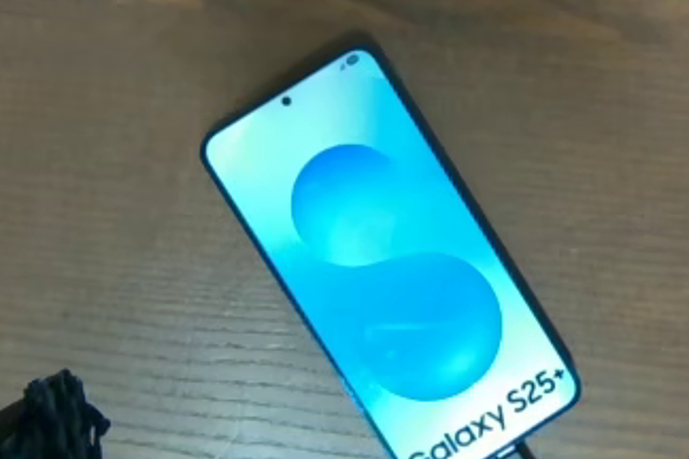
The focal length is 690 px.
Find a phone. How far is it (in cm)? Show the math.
Location: (339, 181)
Edges: (280, 87), (507, 447)
Apparent size = √((507 - 280)² + (447 - 87)²) = 426 px
Physical size ≈ 15.5 cm
Distance = focal length · physical size / apparent size = 690 · 15.5 / 426 = 25.1 cm
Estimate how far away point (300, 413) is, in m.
0.258
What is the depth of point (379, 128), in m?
0.251
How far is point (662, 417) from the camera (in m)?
0.268
